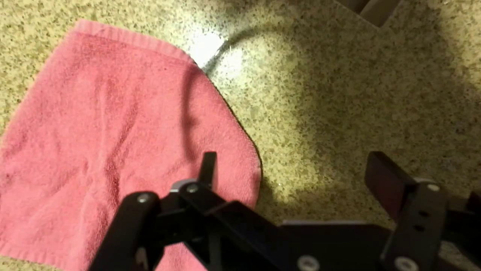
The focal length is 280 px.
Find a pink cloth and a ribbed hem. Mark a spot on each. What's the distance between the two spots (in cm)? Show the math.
Pink cloth: at (122, 115), depth: about 28.6 cm
Ribbed hem: at (94, 28), depth: about 26.8 cm
Offset across the image: about 8.5 cm
Depth offset = 28.6 - 26.8 = 1.8 cm
Total distance = sqrt(offset across the image^2 + depth offset^2) = sqrt(8.5^2 + 1.8^2) = 8.7 cm
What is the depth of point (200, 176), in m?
0.128
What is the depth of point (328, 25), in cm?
26.6
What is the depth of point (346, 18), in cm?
26.4
